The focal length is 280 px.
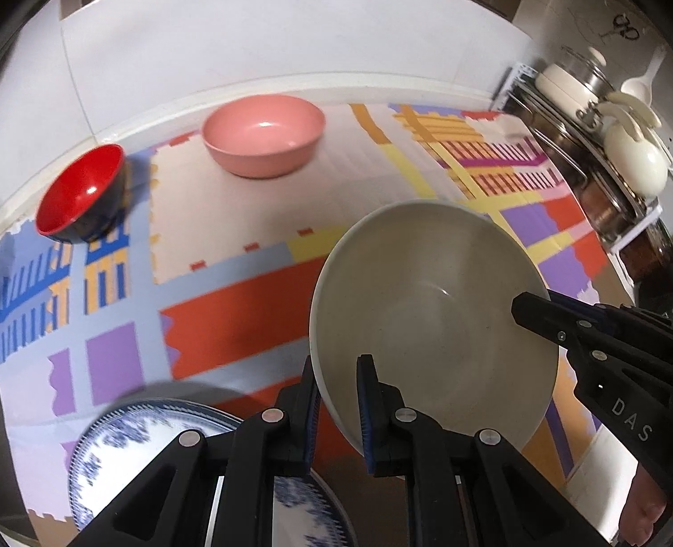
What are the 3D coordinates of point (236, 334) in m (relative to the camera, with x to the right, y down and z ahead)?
(-0.072, 0.042, 0.184)

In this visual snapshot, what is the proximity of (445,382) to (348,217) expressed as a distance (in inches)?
6.61

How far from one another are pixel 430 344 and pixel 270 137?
0.262 m

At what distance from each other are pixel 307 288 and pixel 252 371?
74 mm

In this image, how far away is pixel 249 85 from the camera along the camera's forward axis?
0.900 ft

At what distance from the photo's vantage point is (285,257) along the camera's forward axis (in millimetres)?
220

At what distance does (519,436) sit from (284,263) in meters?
0.197

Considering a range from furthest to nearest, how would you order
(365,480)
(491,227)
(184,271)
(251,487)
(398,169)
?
1. (398,169)
2. (184,271)
3. (365,480)
4. (491,227)
5. (251,487)

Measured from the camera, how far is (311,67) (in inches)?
11.35

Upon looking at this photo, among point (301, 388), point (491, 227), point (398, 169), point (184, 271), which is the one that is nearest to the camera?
point (301, 388)

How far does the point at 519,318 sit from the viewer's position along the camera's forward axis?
112mm

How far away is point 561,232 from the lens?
312 mm

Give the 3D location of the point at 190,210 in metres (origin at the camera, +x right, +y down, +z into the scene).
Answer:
(-0.139, -0.062, 0.232)

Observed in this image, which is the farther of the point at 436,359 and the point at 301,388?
the point at 436,359

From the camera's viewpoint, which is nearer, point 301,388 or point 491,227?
point 301,388

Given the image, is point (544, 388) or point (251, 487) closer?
point (251, 487)

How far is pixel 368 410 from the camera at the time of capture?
7.4 cm

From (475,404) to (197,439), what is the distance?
13.2cm

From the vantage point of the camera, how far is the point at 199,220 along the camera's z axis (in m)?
0.227

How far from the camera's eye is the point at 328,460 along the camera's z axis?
150mm

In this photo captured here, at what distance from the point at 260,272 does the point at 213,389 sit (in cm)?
9.6

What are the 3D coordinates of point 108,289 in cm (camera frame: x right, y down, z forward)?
(-20.2, 0.9, 18.2)

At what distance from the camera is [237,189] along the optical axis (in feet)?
0.819
